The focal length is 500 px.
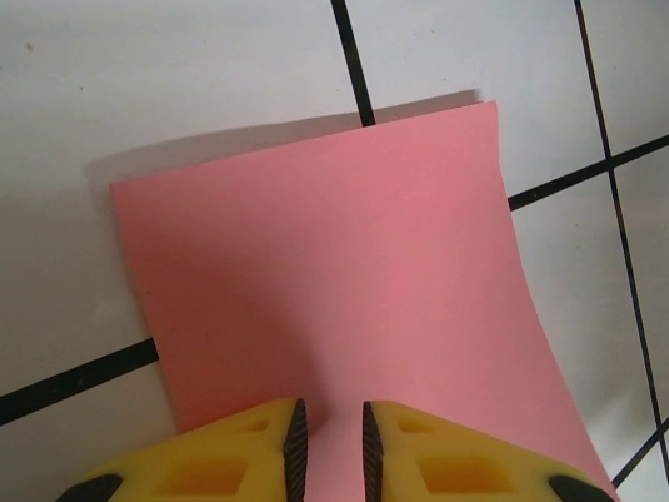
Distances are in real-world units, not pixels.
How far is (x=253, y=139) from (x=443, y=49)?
6.0cm

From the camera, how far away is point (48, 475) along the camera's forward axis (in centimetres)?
7.3

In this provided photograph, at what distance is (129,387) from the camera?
0.261 ft

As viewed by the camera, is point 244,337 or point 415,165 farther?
point 415,165

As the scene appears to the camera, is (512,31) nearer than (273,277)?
No

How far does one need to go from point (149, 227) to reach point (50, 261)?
0.61 inches

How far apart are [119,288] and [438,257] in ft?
0.235

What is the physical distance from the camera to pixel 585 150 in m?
0.159

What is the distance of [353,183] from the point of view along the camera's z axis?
0.105m

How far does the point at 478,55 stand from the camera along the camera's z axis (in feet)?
0.428

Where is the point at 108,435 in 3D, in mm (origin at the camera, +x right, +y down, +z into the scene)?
(-36, 29, 77)

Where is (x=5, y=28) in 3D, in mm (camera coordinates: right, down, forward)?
(-48, -33, 71)

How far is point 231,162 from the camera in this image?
0.295ft

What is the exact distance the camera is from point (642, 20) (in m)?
0.185

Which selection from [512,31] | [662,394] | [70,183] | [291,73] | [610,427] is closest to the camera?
[70,183]

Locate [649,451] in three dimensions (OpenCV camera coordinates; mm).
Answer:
(112, 71, 177)

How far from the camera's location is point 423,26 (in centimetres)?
11.9

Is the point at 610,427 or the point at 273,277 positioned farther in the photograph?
the point at 610,427

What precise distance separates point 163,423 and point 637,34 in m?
0.204

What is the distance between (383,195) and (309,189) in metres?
0.019

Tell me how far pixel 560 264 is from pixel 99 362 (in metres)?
0.128

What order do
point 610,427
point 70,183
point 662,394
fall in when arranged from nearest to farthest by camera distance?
point 70,183 < point 610,427 < point 662,394

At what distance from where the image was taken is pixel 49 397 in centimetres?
7.3
